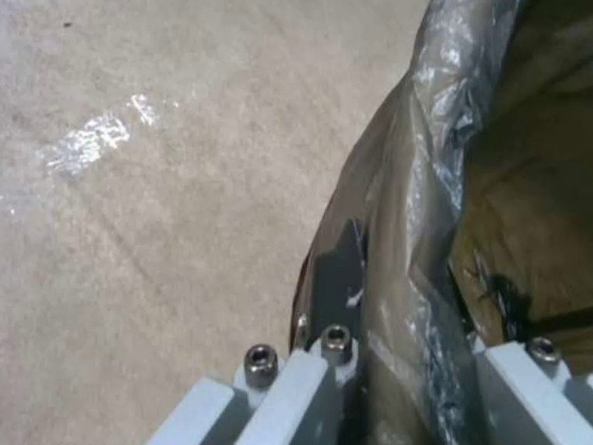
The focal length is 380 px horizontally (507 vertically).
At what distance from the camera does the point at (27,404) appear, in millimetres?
366 mm
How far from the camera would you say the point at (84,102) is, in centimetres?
53.4 cm
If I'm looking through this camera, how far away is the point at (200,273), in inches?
19.1 in
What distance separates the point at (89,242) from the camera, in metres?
0.453 m
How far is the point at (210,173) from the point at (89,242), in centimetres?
17.2 cm
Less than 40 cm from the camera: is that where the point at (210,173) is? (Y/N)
N
